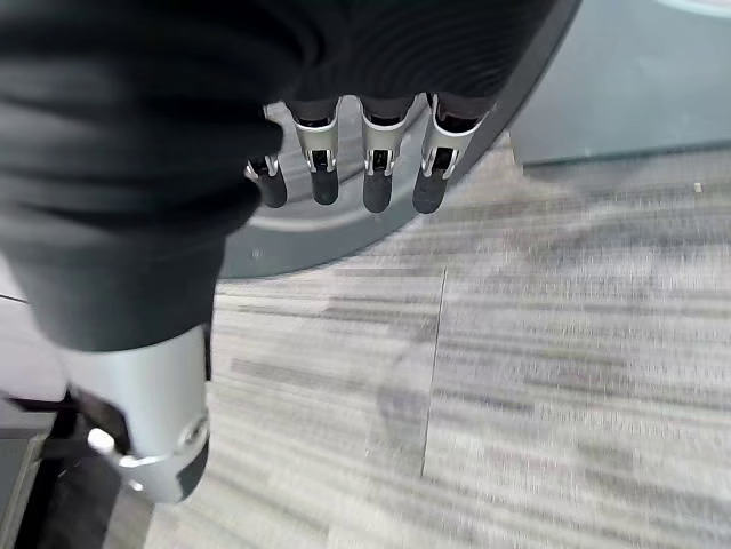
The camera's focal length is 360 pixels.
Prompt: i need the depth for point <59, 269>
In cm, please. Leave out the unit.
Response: 4.9

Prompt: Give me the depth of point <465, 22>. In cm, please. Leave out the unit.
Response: 6.6

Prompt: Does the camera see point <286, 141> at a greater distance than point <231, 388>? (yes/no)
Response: No.

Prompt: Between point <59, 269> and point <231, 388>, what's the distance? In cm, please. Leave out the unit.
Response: 77.2

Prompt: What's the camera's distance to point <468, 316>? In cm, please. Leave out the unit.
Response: 51.8

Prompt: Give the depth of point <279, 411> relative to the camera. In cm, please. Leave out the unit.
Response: 67.1

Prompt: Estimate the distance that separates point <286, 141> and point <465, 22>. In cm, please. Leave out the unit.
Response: 19.0

